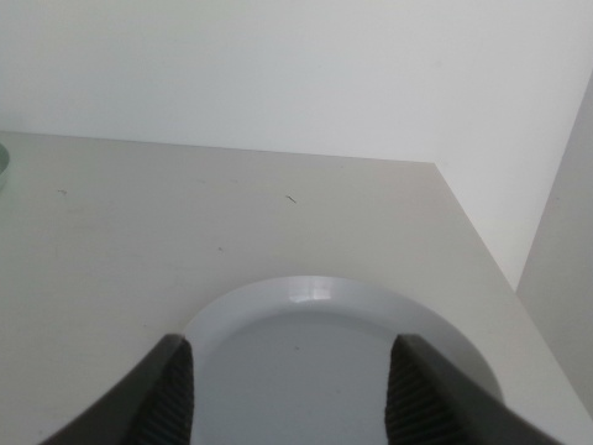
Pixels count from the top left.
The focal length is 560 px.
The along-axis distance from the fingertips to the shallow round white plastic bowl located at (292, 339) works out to 21.2 cm.
